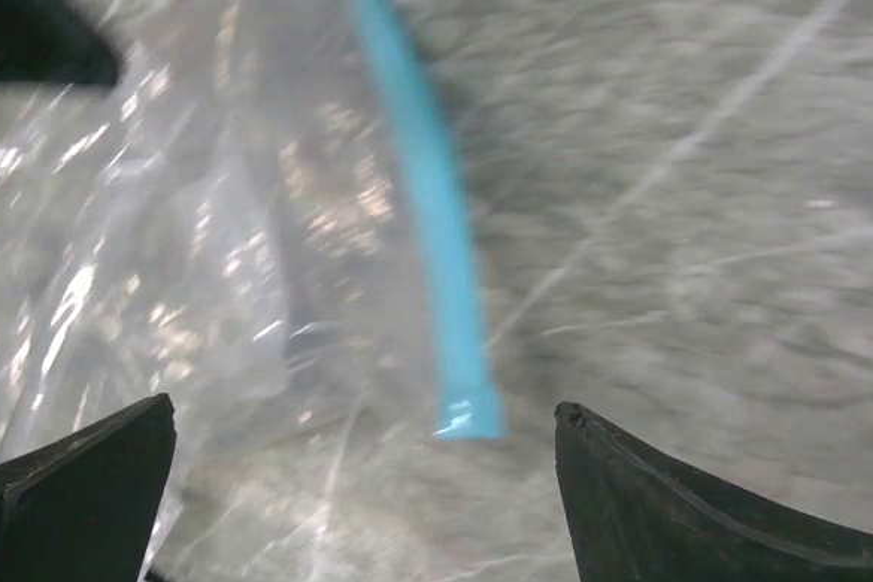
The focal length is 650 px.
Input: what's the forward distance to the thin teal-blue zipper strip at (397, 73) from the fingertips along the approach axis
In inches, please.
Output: The thin teal-blue zipper strip at (397, 73) is 7.6 inches ahead.
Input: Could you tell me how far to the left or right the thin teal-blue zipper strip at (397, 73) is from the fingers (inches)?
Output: 0.4 inches right to line up with the thin teal-blue zipper strip at (397, 73).
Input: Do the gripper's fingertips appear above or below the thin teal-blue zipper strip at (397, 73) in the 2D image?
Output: In the 2D image, the gripper's fingertips are below the thin teal-blue zipper strip at (397, 73).
